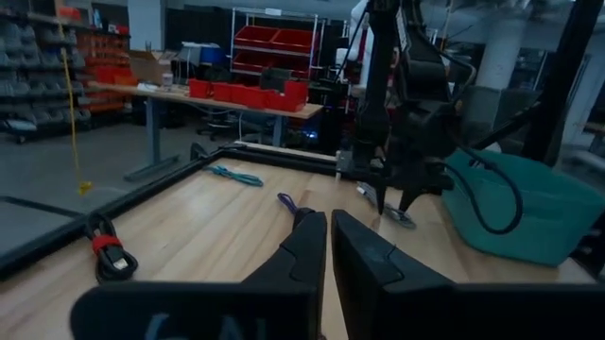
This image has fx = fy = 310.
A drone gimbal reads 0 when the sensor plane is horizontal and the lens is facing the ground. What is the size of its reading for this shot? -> 71°.
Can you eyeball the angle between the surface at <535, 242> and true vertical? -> 7°.
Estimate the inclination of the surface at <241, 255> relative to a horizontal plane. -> 0°.
